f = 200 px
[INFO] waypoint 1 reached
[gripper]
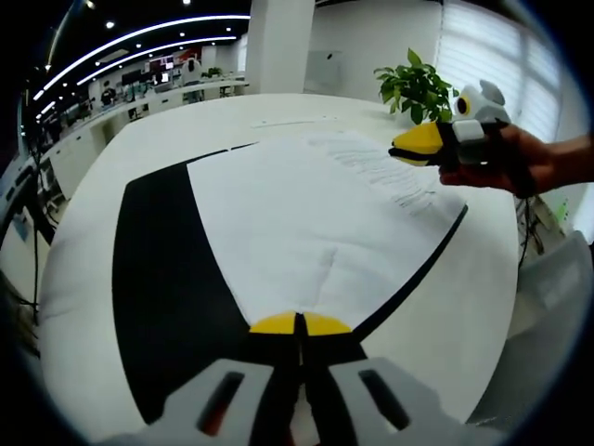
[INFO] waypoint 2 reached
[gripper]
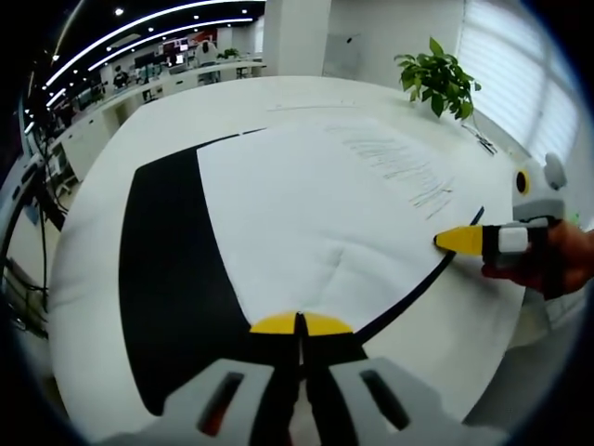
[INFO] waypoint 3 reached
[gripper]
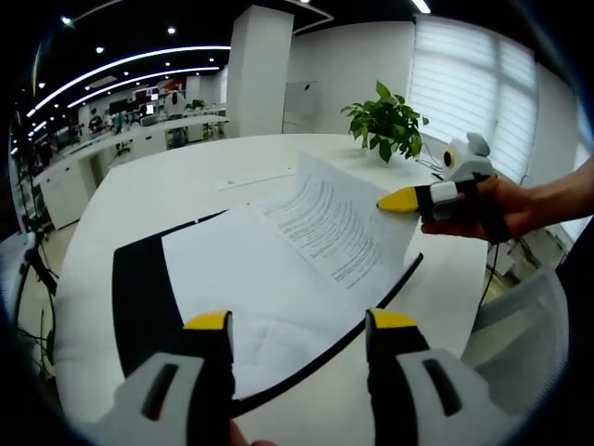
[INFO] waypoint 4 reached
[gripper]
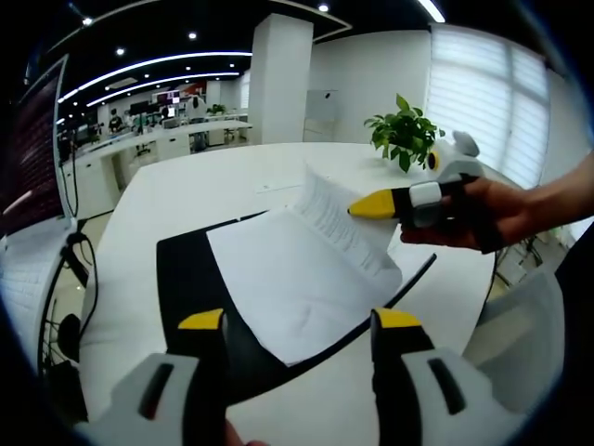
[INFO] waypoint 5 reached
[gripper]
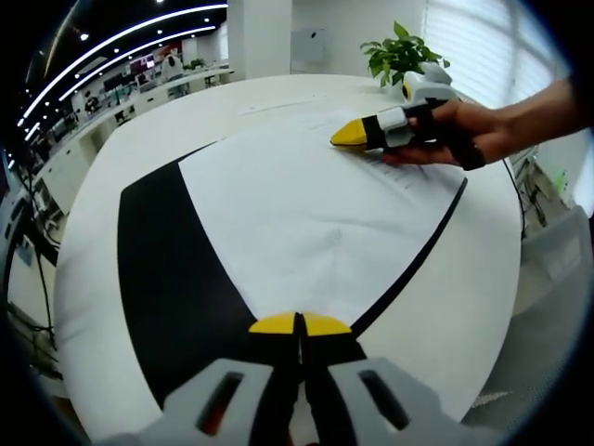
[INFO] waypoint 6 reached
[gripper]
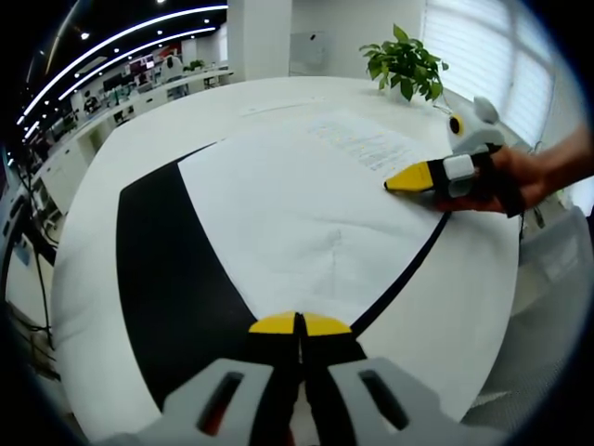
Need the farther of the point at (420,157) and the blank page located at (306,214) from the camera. Farther: the point at (420,157)
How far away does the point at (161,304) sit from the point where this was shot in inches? It's roughly 4.6 inches from the lens.
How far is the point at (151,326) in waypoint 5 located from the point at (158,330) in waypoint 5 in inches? ~0.3 inches
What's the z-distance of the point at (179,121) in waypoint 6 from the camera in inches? 15.5 inches or so.
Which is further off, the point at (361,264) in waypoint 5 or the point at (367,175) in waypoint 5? The farther one is the point at (367,175) in waypoint 5.
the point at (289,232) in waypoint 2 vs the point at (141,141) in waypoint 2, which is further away Looks like the point at (141,141) in waypoint 2.
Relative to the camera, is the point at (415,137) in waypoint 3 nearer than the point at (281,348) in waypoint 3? no
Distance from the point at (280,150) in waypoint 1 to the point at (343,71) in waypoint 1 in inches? Straight line: 124.0 inches.
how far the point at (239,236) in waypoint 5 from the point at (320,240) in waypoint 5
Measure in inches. About 2.7 inches.
